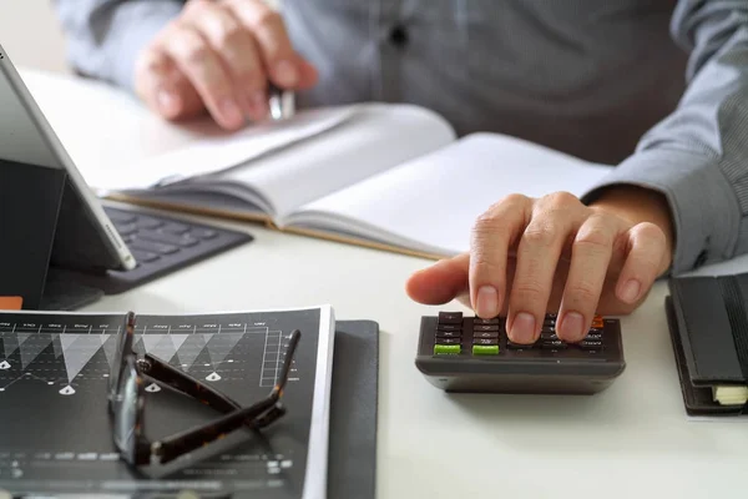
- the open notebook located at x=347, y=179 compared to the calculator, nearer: the calculator
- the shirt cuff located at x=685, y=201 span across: 84 millimetres
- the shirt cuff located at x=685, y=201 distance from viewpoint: 872 millimetres
